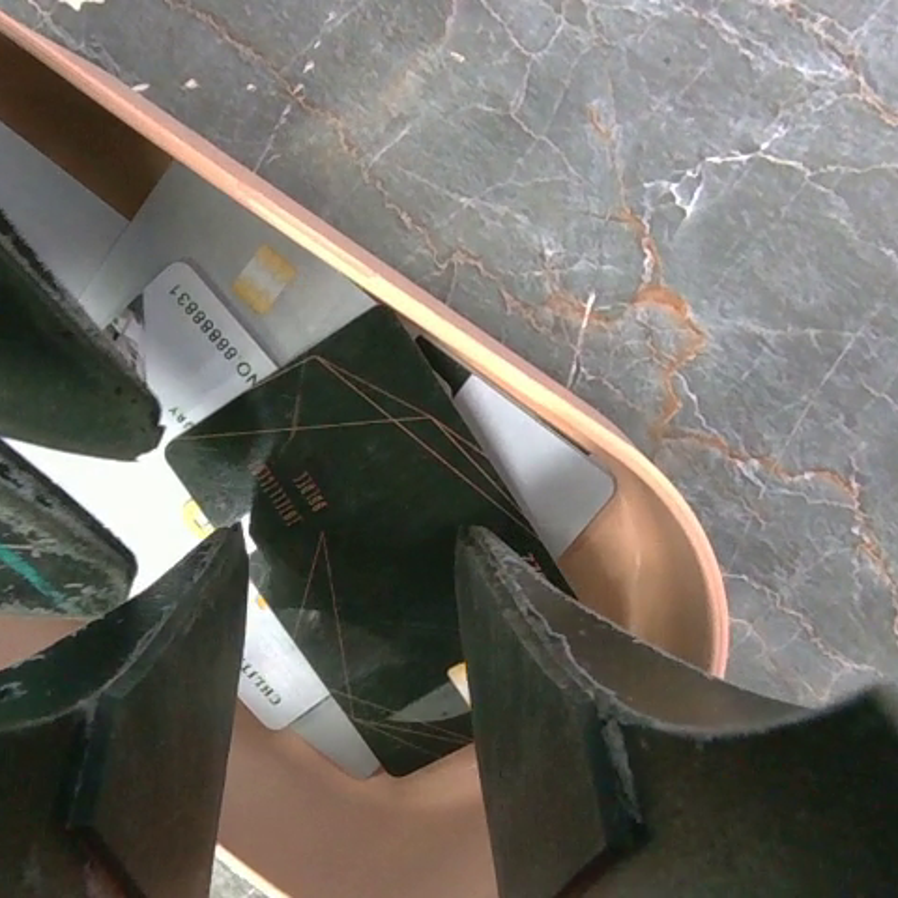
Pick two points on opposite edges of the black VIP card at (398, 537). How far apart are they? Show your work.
Actual span: about 5.2 cm
Endpoints: (281, 618), (495, 471)
Span in the image = sqrt((495 - 281)^2 + (618 - 471)^2) = 260 px
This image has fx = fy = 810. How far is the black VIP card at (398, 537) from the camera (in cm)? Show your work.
Depth = focal length * actual span / span in the image = 810 * 5.2 / 260 = 16.2 cm
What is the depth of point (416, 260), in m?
0.162
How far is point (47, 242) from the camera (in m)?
0.158
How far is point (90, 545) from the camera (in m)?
0.111
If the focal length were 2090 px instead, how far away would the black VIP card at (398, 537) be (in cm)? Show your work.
Depth = focal length * actual span / span in the image = 2090 * 5.2 / 260 = 41.8 cm
